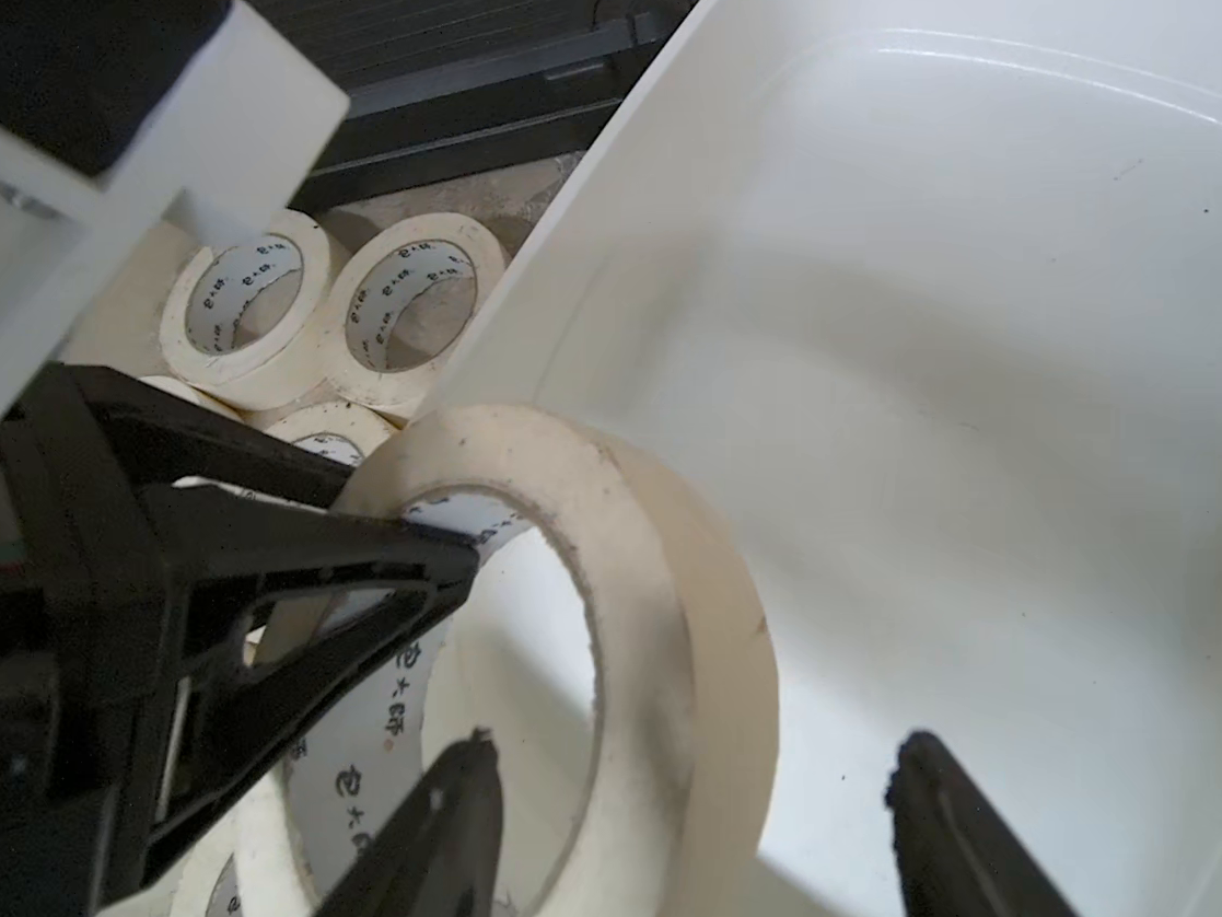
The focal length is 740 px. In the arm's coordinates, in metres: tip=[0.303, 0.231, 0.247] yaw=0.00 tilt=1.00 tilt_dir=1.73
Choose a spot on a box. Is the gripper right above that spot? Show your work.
Box: pixel (1060, 270)
Where the gripper would land: (734, 789)
Error right in the image ≈ 0.135 m
Error up in the image ≈ 0.216 m
Image right, in the arm's axes = (cos(yaw), sin(yaw)) = (cos(0.00), sin(0.00)) = (1.000, 0.000)
Image up, in the arm's axes = (-sin(yaw), cos(yaw)) = (0.000, 1.000)
Move = error right * image right + error up * image up = 0.135 * (1.000, 0.000) + 0.216 * (0.000, 1.000) = (0.135, 0.216) m
Goal = tip + move = (0.303, 0.231) + (0.135, 0.216) = (0.438, 0.447) m
Length of the move = sqrt(0.135^2 + 0.216^2) = 0.255 m
Lined up (within 0.02 m)? 0.255 >= 0.02, so no
